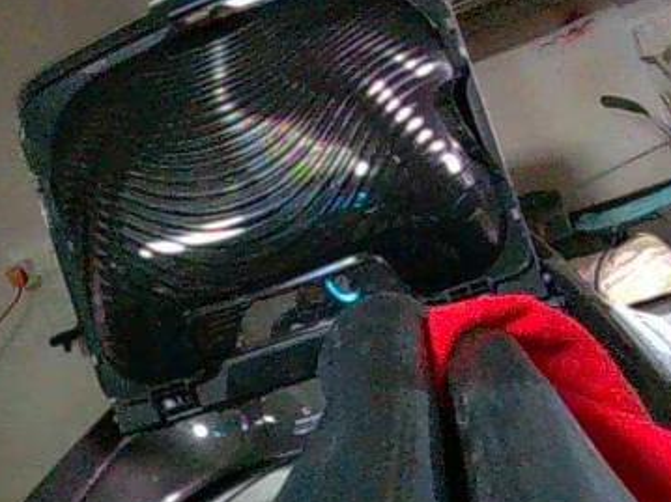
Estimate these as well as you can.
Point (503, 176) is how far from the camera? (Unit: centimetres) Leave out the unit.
73.4
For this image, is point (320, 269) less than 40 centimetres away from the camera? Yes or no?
no
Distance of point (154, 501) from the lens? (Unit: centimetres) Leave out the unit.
77.3
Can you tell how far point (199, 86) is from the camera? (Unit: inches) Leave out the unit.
30.2
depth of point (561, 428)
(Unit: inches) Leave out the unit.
2.7
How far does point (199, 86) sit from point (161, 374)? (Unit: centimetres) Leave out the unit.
31.4
